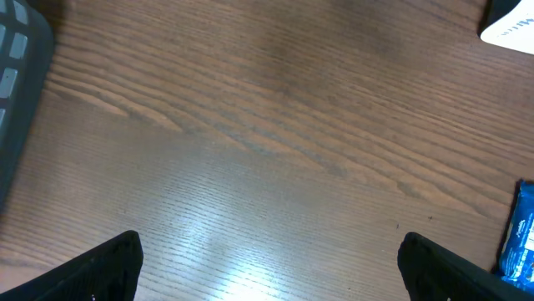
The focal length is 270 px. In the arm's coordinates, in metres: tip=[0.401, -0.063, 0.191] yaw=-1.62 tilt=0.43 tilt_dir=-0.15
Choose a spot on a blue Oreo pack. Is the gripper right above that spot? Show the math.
Blue Oreo pack: at (516, 262)
Where the gripper would land: (259, 176)
Error right in the image ≈ 0.277 m
Error up in the image ≈ -0.087 m
Image right, in the arm's axes = (cos(yaw), sin(yaw)) = (cos(-1.62), sin(-1.62)) = (-0.049, -0.999)
Image up, in the arm's axes = (-sin(yaw), cos(yaw)) = (0.999, -0.049)
Move = error right * image right + error up * image up = 0.277 * (-0.049, -0.999) + (-0.087) * (0.999, -0.049) = (-0.100, -0.272) m
Goal = tip + move = (0.401, -0.063) + (-0.100, -0.272) = (0.301, -0.335) m
Distance to move = sqrt((-0.100)^2 + (-0.272)^2) = 0.290 m
Lined up (within 0.02 m)? 0.290 >= 0.02, so no
